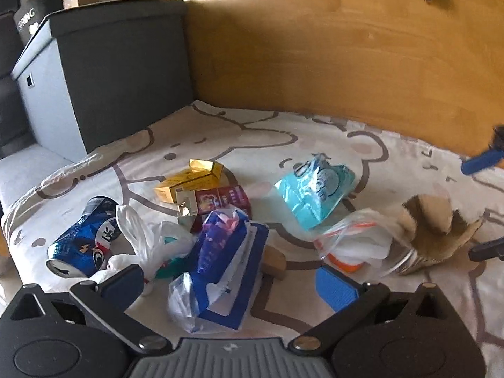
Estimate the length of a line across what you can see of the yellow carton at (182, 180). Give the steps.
Physical span ~ 10.5 cm
Endpoints: (155, 191), (223, 166)
Apparent span = sqrt((223 - 155)**2 + (191 - 166)**2) = 72 px
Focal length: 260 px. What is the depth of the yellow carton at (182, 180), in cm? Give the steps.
Distance = focal length * physical span / apparent span = 260 * 10.5 / 72 = 37.9 cm
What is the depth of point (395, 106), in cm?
41.5
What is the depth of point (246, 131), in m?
0.548
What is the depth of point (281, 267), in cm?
23.7
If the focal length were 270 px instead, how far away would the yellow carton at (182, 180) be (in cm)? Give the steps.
Distance = focal length * physical span / apparent span = 270 * 10.5 / 72 = 39.4 cm
